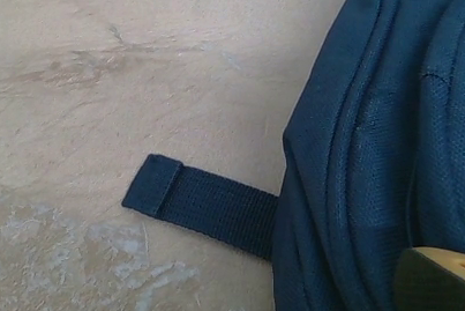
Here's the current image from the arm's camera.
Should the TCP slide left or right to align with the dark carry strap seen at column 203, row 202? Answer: Right.
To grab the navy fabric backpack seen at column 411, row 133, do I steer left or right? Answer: Right.
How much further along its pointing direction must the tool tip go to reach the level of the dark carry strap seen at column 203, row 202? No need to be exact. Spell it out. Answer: Seven centimetres.
